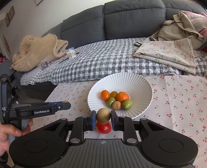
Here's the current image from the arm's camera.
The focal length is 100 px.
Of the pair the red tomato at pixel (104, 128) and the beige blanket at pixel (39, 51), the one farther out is the beige blanket.
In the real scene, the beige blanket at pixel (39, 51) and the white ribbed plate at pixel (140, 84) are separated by 121.4 centimeters, point to point.
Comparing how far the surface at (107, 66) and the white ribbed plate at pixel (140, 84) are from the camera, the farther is the surface at (107, 66).
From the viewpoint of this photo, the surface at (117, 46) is 61.9 centimeters away.
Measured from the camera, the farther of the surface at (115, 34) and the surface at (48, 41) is the surface at (48, 41).
